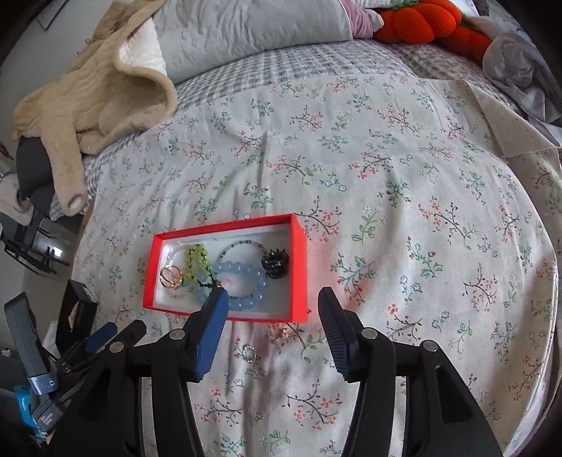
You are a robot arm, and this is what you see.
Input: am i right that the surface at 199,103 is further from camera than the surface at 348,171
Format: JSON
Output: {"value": true}
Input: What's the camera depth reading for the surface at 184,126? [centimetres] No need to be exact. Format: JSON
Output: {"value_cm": 39}
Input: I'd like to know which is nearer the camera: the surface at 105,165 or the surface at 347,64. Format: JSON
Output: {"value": "surface at 347,64"}
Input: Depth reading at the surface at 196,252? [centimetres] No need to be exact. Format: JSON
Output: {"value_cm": 23}
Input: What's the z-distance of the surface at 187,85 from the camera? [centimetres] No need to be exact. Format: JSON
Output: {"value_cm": 52}
